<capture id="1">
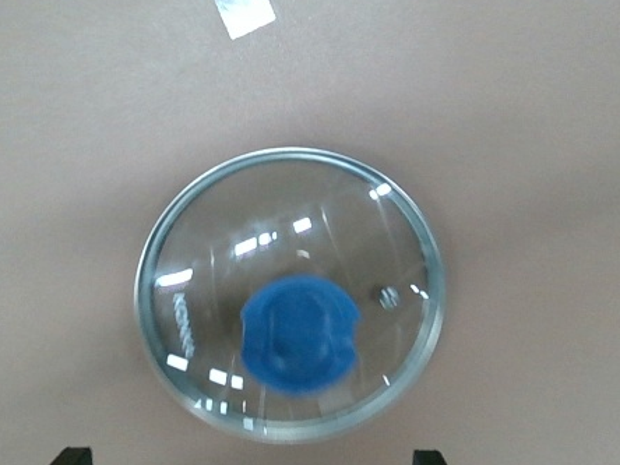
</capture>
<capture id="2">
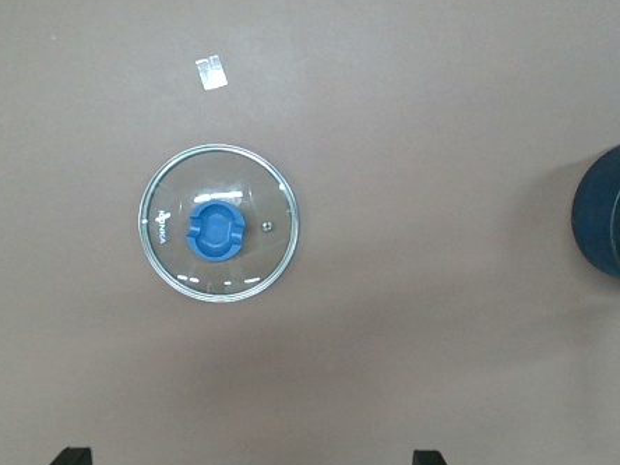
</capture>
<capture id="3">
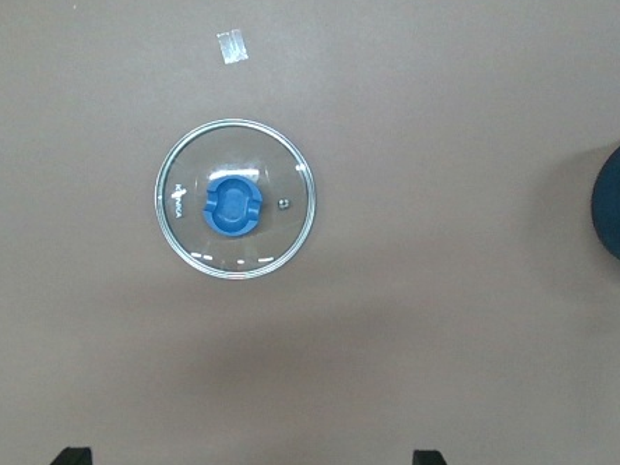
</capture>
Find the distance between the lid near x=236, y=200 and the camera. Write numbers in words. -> Fifty-three centimetres
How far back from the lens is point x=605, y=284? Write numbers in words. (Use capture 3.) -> Sixty-three centimetres
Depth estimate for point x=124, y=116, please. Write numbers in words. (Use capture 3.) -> Fifty-six centimetres
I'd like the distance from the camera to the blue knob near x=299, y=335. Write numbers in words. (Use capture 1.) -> Twenty-five centimetres
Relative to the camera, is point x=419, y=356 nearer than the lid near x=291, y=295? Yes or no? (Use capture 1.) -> No
